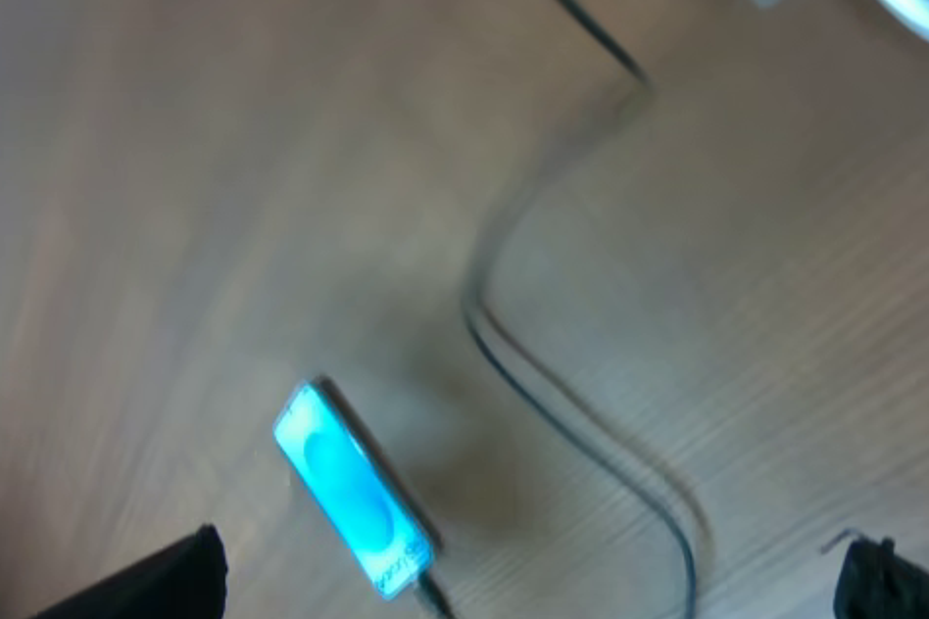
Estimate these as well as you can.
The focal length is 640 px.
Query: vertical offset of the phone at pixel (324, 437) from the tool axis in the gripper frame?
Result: Shift 6.6 in down.
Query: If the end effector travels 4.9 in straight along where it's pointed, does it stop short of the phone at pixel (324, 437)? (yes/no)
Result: Yes
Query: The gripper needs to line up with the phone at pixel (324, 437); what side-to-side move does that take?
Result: Approximately 5.6 in left.
